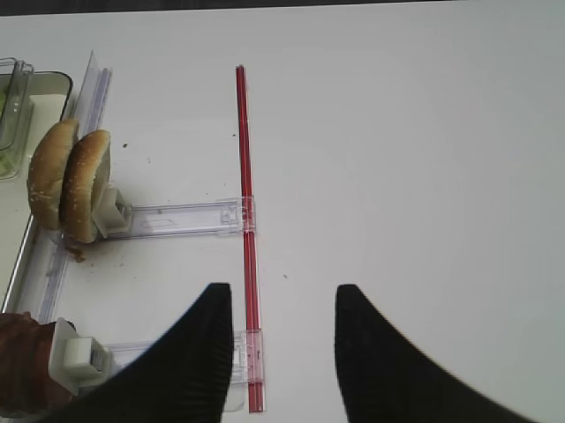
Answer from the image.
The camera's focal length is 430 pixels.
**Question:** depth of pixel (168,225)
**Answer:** About 0.397 m from the camera.

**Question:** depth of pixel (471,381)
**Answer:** About 0.322 m from the camera.

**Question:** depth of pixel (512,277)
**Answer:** About 0.372 m from the camera.

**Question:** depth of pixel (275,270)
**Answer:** About 0.372 m from the camera.

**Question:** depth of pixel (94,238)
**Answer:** About 0.359 m from the camera.

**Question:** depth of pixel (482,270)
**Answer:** About 0.375 m from the camera.

